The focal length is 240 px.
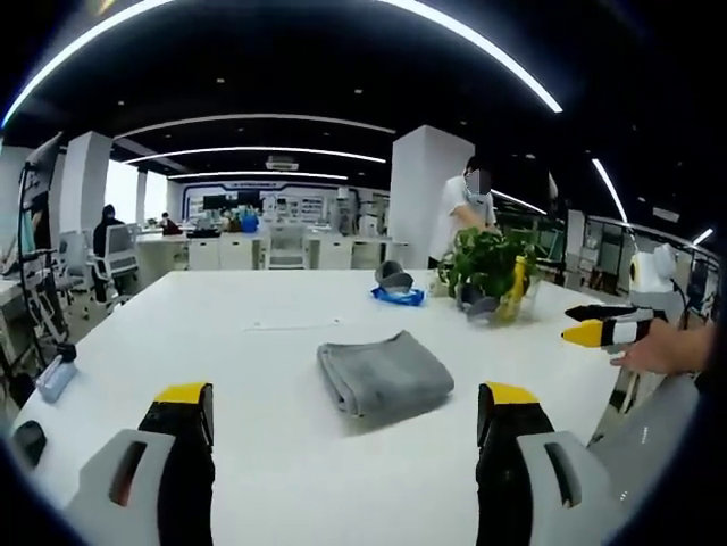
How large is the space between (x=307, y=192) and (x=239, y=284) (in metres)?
5.38

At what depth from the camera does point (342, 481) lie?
188mm

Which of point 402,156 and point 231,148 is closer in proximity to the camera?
point 402,156

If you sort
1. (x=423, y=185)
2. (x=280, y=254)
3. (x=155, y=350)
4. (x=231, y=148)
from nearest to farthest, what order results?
1. (x=155, y=350)
2. (x=280, y=254)
3. (x=423, y=185)
4. (x=231, y=148)

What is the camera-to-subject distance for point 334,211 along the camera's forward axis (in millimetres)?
3728

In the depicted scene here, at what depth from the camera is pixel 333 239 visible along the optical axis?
2.89 m

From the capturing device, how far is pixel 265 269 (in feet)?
8.85

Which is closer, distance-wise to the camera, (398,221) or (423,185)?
(423,185)

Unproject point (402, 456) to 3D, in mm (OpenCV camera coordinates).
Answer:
(57, 214, 225)

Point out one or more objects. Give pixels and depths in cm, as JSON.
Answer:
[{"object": "white counter", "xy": [283, 454], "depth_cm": 21.6}, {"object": "potted green plant", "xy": [490, 267], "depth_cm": 68.1}, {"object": "white shirt", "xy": [451, 201], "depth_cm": 155.6}, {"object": "small blue packet", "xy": [398, 297], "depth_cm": 77.6}, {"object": "grey towel", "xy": [382, 375], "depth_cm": 32.8}]

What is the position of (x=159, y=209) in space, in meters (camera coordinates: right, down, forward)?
(-5.246, -1.804, 4.684)

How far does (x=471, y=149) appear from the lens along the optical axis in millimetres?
3358

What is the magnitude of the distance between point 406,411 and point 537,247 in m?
0.74

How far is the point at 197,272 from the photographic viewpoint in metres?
0.97

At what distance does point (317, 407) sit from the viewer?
1.004 ft

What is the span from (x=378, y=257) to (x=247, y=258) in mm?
2616

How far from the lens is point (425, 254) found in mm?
3343

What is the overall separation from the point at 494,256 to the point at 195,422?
0.79m
